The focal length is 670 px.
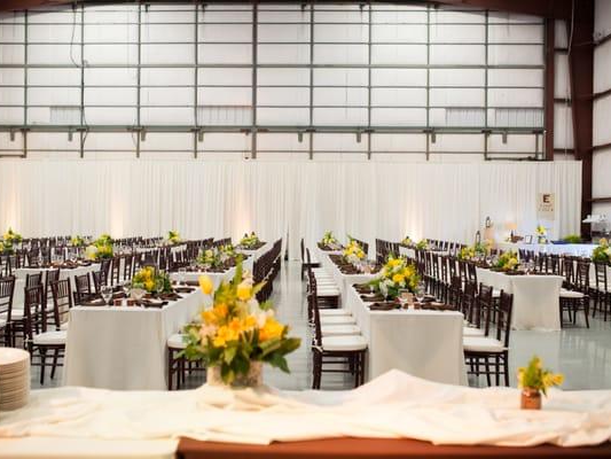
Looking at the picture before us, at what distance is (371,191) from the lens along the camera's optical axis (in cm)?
2213

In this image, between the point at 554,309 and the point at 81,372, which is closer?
the point at 81,372

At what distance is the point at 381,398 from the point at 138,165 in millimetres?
20445

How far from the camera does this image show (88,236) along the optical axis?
20.1 m

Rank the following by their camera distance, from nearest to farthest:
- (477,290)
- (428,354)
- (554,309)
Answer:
1. (428,354)
2. (477,290)
3. (554,309)

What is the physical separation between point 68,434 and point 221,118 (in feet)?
66.8

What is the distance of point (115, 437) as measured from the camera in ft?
7.19

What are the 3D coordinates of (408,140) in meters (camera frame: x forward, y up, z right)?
(22.13, 2.92, 3.39)

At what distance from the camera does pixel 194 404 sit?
245cm

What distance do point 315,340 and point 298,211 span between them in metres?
16.6

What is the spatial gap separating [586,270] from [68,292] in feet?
25.0

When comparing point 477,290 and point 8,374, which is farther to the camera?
point 477,290

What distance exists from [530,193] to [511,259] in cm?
1265

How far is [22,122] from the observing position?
22.0 m

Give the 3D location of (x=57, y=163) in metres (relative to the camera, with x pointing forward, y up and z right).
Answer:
(21.91, 2.17, -8.15)

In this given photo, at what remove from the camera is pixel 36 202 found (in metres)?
22.4

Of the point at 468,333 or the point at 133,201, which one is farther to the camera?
the point at 133,201

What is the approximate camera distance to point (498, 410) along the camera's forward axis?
2452 millimetres

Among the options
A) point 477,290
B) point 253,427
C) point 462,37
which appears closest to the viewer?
point 253,427

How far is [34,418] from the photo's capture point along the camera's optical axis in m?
2.34

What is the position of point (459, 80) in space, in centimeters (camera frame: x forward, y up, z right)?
(2201, 485, 502)

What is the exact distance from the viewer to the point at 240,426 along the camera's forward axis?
7.27ft

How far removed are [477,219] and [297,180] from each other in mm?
6142
